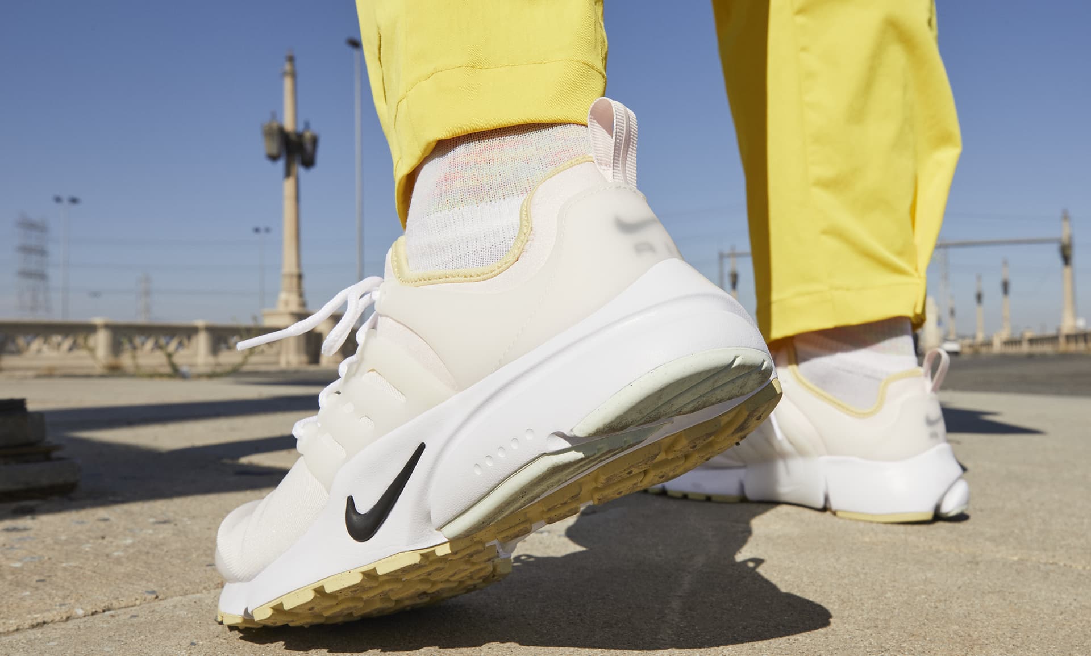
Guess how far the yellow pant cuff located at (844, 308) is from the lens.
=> 75.2 centimetres
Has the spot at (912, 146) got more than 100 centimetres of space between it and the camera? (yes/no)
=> no
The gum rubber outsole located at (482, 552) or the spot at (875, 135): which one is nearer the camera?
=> the gum rubber outsole located at (482, 552)
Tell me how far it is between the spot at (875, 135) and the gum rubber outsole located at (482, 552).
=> 46.5 centimetres
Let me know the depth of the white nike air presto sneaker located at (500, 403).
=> 44.9 centimetres
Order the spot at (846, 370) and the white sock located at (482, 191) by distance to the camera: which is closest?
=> the white sock located at (482, 191)
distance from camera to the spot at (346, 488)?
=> 48.6 centimetres
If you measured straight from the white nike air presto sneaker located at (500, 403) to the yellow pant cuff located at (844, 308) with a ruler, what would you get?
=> 38.4 centimetres
